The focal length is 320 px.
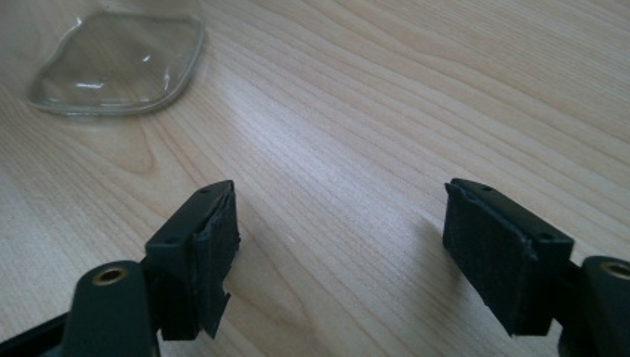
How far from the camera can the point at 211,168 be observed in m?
0.123

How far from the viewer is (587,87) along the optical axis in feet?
0.471

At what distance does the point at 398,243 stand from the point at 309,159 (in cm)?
4.5

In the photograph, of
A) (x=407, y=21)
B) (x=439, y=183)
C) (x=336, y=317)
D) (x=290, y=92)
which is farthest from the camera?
(x=407, y=21)

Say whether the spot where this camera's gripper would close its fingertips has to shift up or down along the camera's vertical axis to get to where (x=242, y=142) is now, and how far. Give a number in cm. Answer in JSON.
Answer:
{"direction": "up", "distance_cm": 2.1}

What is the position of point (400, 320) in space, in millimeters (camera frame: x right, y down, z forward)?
(26, 43, 97)

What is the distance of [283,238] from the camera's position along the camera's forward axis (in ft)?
0.359

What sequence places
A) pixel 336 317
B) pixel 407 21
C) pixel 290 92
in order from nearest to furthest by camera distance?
pixel 336 317 → pixel 290 92 → pixel 407 21

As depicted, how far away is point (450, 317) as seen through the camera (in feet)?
0.319

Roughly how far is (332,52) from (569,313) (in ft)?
0.438

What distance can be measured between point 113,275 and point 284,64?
117 mm

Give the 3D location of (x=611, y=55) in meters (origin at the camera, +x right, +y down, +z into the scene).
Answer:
(0.142, -0.058, 0.154)

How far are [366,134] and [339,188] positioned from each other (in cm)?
2.7

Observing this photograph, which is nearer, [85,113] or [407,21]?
[85,113]

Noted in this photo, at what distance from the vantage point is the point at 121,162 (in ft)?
0.404

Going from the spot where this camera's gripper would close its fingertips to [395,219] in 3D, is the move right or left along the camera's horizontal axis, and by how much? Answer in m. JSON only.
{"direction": "right", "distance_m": 0.020}

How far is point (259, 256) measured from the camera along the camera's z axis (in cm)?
10.6

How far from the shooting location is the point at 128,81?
14.4 centimetres

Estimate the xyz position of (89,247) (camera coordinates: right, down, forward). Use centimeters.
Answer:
(-7.5, 2.3, 10.7)

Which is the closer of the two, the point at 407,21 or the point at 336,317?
the point at 336,317

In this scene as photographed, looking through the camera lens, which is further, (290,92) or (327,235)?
(290,92)

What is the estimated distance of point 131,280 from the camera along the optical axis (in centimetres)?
5.8

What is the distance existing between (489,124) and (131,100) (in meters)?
0.152

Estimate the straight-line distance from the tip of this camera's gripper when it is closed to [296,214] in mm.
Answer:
16

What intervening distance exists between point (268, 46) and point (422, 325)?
5.33 inches

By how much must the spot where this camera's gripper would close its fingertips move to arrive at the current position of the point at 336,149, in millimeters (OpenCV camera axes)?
(0, -18, 15)

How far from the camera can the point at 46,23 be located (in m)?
0.165
